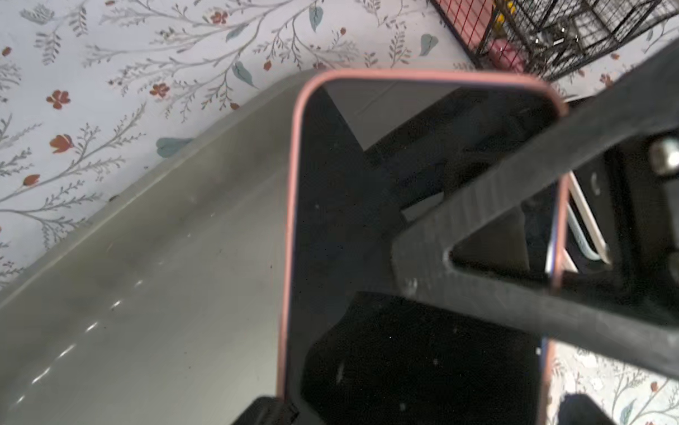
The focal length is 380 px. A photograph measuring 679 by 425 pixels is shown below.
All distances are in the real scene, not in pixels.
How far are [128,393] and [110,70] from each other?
0.250 metres

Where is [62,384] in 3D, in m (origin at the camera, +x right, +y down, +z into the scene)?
(-0.170, 0.102, 0.284)

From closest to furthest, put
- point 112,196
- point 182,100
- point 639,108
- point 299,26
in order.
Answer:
point 639,108, point 112,196, point 182,100, point 299,26

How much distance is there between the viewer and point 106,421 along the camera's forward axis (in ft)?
0.904

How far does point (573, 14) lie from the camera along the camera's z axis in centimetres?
38.3

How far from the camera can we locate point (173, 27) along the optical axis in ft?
1.268

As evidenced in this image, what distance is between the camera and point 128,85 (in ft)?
1.202

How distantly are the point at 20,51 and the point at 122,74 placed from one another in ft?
0.265

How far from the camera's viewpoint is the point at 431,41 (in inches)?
15.09

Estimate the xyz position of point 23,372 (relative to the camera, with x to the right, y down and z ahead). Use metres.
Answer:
(-0.189, 0.092, 0.280)

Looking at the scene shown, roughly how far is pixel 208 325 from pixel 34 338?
3.65 inches

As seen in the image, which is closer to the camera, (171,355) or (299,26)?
(171,355)

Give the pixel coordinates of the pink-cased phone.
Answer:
[344, 215]

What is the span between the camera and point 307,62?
37.4 cm

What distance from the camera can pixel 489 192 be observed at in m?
0.081

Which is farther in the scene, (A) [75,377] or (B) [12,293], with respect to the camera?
(A) [75,377]

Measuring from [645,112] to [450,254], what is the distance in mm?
51

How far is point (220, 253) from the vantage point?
12.25 inches
